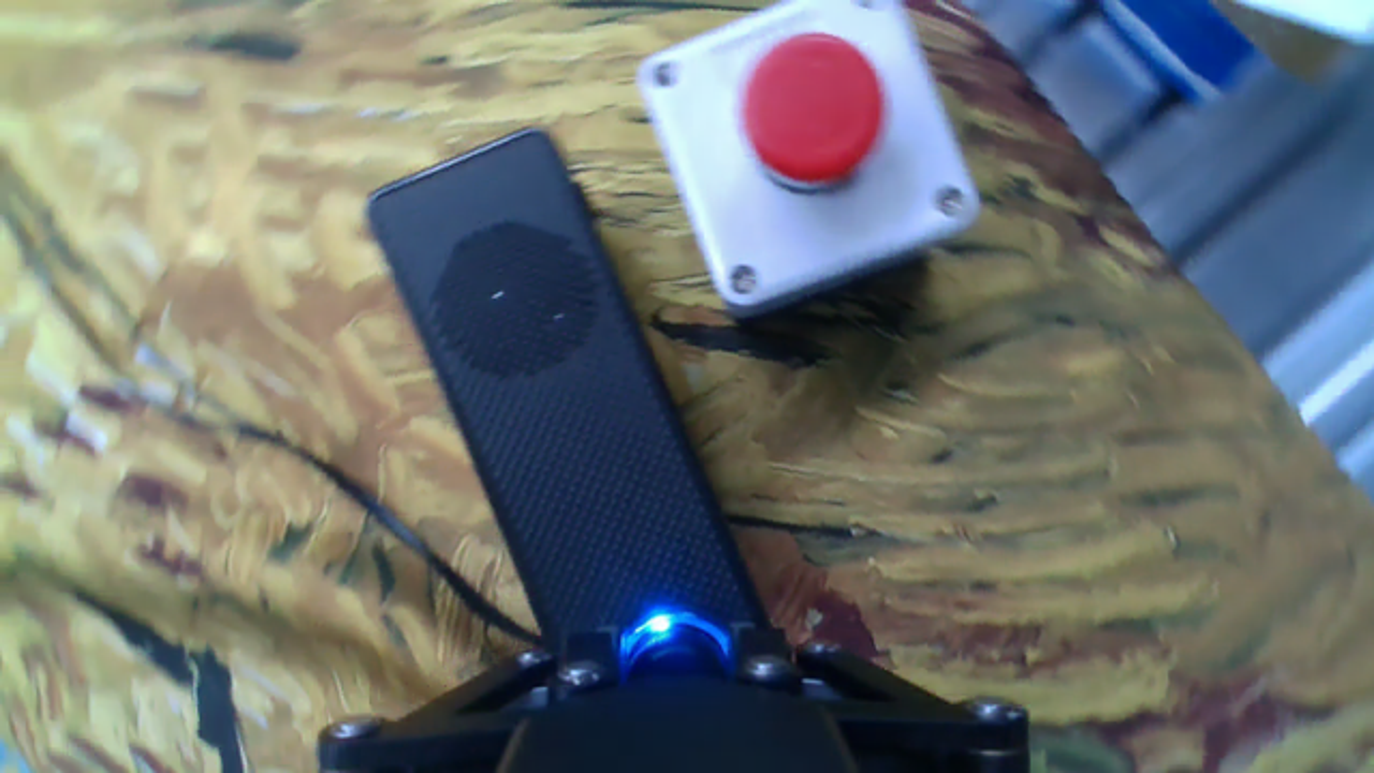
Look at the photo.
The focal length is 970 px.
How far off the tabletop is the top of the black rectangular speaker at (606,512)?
roughly 2.2 in
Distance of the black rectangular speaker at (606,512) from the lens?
roughly 10.5 in
